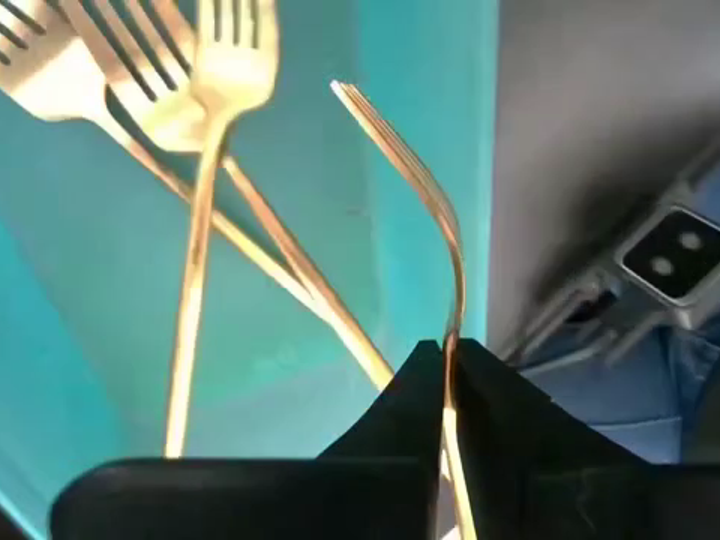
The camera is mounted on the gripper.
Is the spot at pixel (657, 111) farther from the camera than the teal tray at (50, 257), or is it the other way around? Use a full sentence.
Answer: In terms of distance to the camera, between the spot at pixel (657, 111) and the teal tray at (50, 257) the larger belongs to the spot at pixel (657, 111).
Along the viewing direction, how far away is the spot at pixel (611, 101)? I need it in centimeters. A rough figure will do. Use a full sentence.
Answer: The distance between the lens and the spot at pixel (611, 101) is 20 centimeters.
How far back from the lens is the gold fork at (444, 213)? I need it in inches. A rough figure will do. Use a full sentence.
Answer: The range from the camera to the gold fork at (444, 213) is 5 inches.
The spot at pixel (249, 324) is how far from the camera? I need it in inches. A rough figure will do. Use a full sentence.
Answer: The spot at pixel (249, 324) sits 7 inches from the camera.
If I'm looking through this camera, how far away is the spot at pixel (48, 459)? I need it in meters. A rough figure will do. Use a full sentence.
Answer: The estimated depth of the spot at pixel (48, 459) from the camera is 0.13 meters.
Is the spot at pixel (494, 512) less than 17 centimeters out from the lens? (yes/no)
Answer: yes
